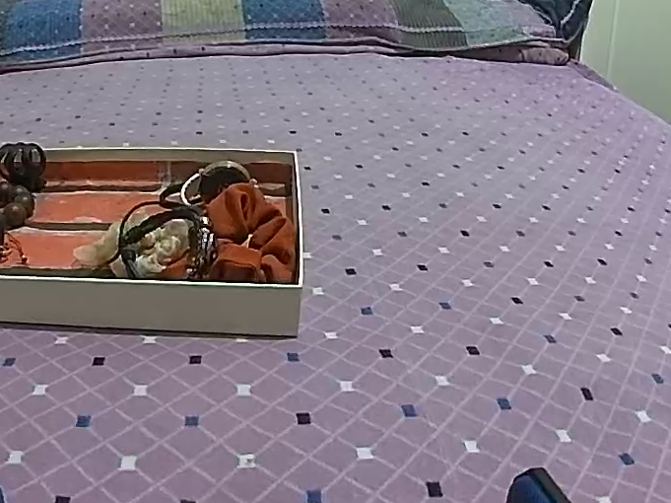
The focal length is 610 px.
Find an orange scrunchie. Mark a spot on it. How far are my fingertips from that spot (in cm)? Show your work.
Where the fingertips would meet: at (253, 475), depth: about 12.9 cm
Orange scrunchie: at (251, 232), depth: about 40.6 cm
Ahead = object depth - fingertip depth = 40.6 - 12.9 = 27.7 cm
Right of the fingertips: about 0.1 cm
Down from the fingertips: about -8.7 cm
Total distance = sqrt(ahead^2 + right^2 + down^2) = sqrt(27.7^2 + 0.1^2 + (-8.7)^2) = 29.0 cm
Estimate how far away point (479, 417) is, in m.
0.292
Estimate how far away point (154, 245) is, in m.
0.407
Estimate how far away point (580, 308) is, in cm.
37.6
